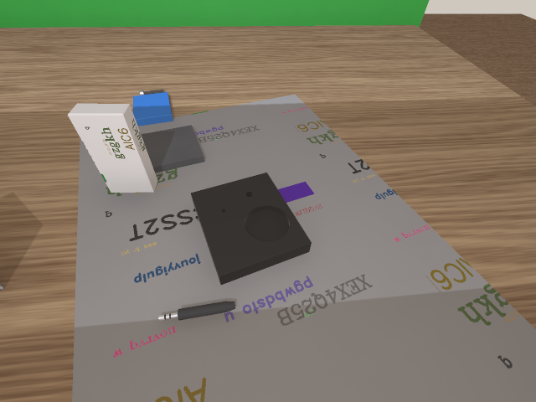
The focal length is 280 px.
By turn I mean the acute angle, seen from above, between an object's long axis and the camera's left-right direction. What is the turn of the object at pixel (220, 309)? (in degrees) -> 10 deg
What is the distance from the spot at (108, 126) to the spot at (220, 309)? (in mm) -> 173 millimeters
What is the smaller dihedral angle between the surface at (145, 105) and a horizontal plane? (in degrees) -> 0 deg
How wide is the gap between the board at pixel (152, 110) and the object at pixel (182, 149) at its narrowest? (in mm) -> 31 millimeters
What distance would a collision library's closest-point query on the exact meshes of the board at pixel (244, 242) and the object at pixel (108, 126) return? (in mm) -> 45 millimeters
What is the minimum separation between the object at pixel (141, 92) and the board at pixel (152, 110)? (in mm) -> 12 millimeters
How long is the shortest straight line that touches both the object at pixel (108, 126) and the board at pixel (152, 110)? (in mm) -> 106 millimeters
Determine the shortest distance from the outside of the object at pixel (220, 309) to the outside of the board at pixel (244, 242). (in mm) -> 16 millimeters
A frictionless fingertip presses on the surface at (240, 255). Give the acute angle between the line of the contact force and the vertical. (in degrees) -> 0 deg
